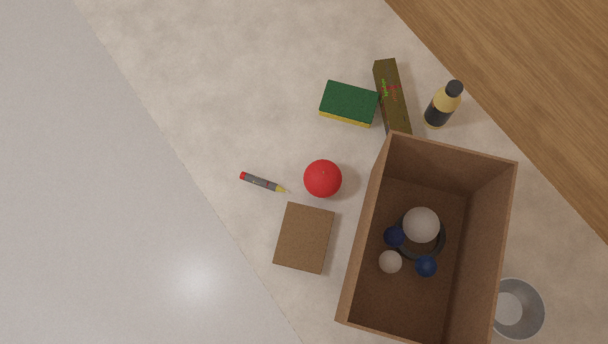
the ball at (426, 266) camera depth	0.805 meters.
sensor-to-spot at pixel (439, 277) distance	0.856 meters.
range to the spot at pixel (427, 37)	1.266 meters.
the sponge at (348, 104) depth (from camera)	0.932 meters.
